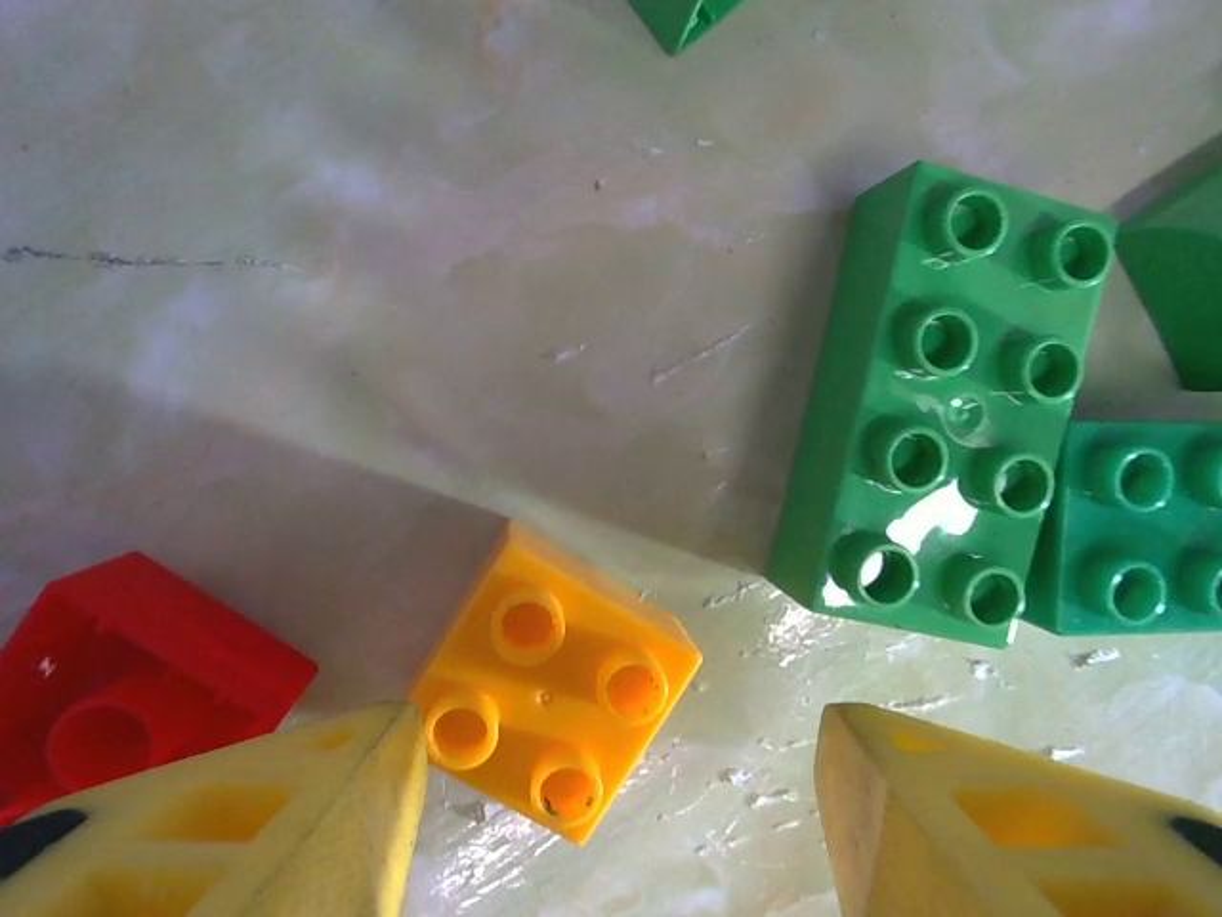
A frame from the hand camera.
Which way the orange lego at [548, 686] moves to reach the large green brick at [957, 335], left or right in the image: right.
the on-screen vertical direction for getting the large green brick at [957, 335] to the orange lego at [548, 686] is down
